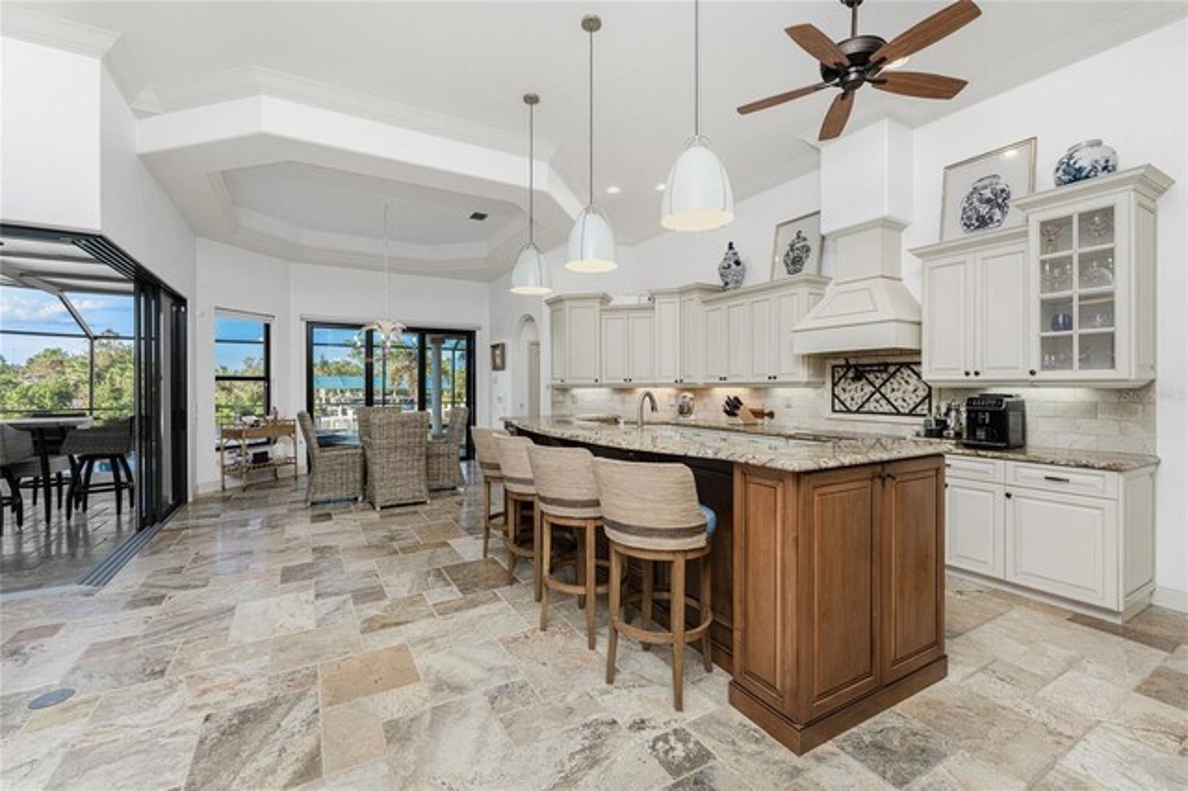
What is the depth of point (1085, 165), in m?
3.191
